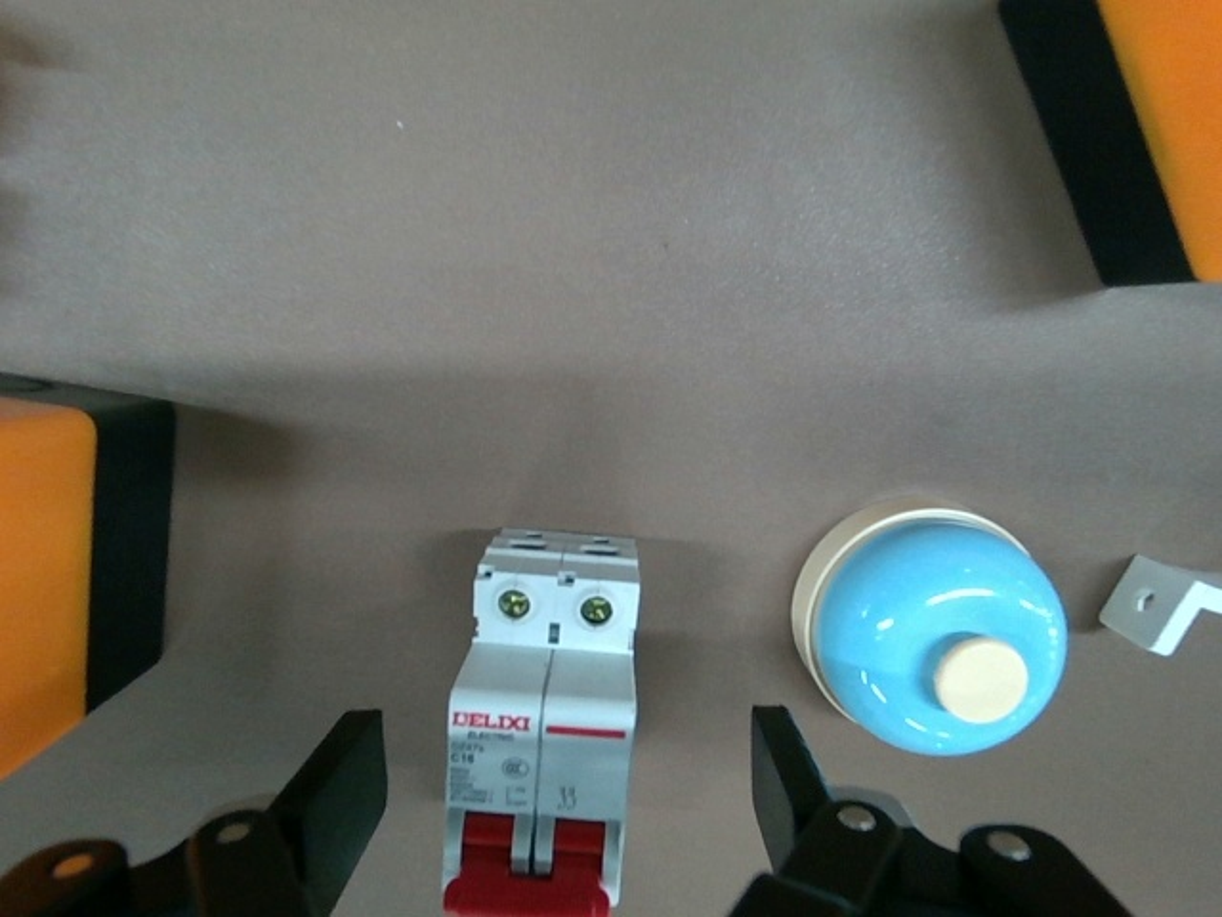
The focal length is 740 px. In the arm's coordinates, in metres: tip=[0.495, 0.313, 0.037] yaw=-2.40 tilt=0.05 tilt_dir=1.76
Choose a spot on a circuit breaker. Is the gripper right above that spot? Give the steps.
Circuit breaker: at (547, 725)
Spot straight below the gripper: (567, 730)
Error right in the picture ≈ -0.002 m
Error up in the picture ≈ 0.015 m
Picture right, in the arm's axes = (cos(yaw), sin(yaw)) = (cos(-2.40), sin(-2.40)) = (-0.737, -0.675)
Picture up, in the arm's axes = (-sin(yaw), cos(yaw)) = (0.675, -0.737)
Move = error right * picture right + error up * picture up = -0.002 * (-0.737, -0.675) + 0.015 * (0.675, -0.737) = (0.012, -0.010) m
Target = tip + move = (0.495, 0.313) + (0.012, -0.010) = (0.507, 0.303) m
Distance to move = sqrt(0.012^2 + (-0.010)^2) = 0.016 m
Lined up (within 0.02 m)? 0.016 < 0.02, so yes
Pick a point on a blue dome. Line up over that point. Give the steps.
Blue dome: at (928, 642)
Spot straight below the gripper: (567, 730)
Error right in the picture ≈ 0.080 m
Error up in the picture ≈ 0.019 m
Picture right, in the arm's axes = (cos(yaw), sin(yaw)) = (cos(-2.40), sin(-2.40)) = (-0.737, -0.675)
Picture up, in the arm's axes = (-sin(yaw), cos(yaw)) = (0.675, -0.737)
Move = error right * picture right + error up * picture up = 0.080 * (-0.737, -0.675) + 0.019 * (0.675, -0.737) = (-0.046, -0.068) m
Target = tip + move = (0.495, 0.313) + (-0.046, -0.068) = (0.449, 0.245) m
Distance to move = sqrt((-0.046)^2 + (-0.068)^2) = 0.082 m
Lined up before the move (within 0.02 m)? 0.082 >= 0.02, so no
